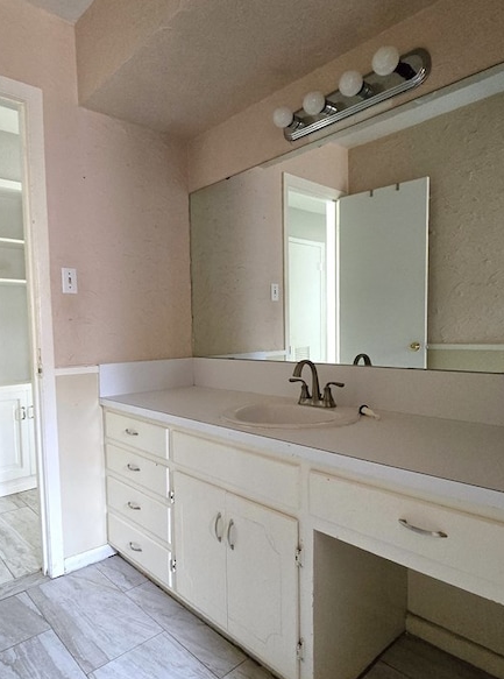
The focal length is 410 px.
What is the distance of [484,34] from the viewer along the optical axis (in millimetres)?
1226

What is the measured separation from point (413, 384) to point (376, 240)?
0.55m

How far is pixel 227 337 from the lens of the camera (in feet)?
6.96

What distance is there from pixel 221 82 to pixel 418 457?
157cm

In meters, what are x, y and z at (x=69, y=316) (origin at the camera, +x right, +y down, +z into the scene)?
(-0.83, -0.10, 1.80)

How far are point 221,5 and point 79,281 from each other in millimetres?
1163

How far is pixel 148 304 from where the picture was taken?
6.88 ft

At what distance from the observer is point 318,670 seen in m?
1.10

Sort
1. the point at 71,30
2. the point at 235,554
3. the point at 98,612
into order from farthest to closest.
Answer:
the point at 71,30 → the point at 98,612 → the point at 235,554

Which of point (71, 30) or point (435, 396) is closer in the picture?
point (435, 396)

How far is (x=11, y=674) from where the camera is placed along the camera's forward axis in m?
1.23

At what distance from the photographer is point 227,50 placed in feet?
4.86

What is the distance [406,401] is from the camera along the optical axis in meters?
1.44

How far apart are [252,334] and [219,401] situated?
0.42 metres

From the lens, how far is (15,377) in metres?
2.84

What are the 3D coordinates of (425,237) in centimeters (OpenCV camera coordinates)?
(58, -34, 145)

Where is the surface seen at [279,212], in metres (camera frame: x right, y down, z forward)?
(0.12, -0.56, 1.87)

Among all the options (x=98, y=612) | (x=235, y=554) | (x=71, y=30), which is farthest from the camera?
(x=71, y=30)

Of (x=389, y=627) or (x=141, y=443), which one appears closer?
(x=389, y=627)

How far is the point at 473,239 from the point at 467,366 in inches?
15.6

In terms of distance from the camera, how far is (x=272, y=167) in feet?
6.07

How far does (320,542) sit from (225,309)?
4.29 feet
